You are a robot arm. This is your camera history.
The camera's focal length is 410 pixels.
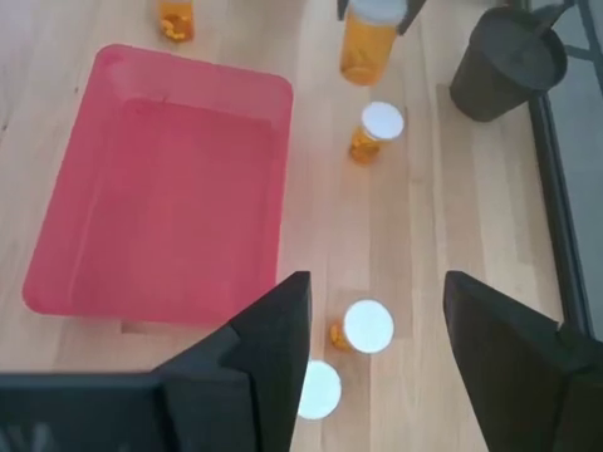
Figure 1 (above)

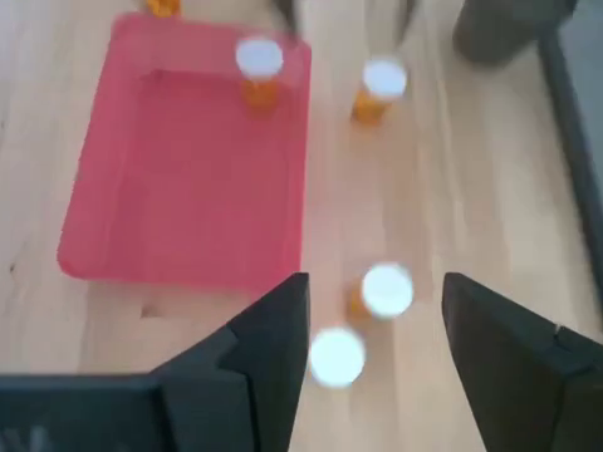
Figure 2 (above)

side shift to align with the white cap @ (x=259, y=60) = Left 8 centimetres
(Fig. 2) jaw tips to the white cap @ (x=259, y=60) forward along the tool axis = 32 centimetres
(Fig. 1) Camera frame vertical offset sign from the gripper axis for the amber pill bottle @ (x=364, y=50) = Up
